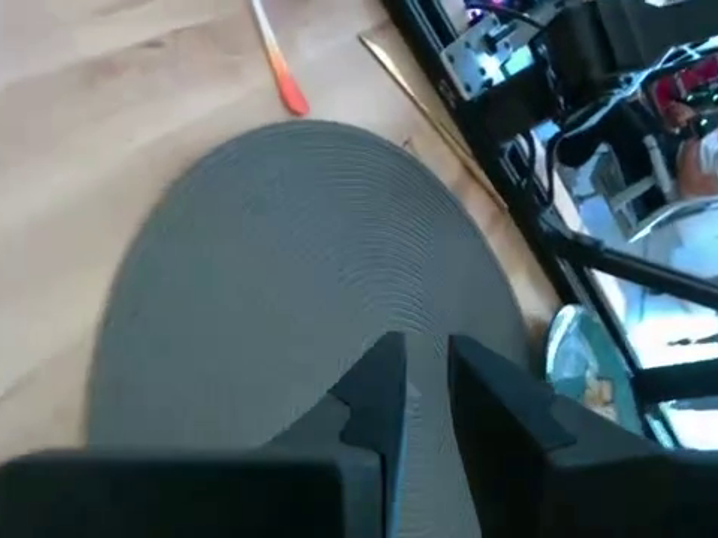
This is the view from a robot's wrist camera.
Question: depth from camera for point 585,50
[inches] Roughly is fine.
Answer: 15 in

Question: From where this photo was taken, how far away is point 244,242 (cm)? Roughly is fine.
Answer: 26 cm

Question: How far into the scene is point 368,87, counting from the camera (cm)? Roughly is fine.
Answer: 38 cm

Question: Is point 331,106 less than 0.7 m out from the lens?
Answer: yes

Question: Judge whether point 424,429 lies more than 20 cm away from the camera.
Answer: yes

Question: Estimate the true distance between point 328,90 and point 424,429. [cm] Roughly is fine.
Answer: 24 cm

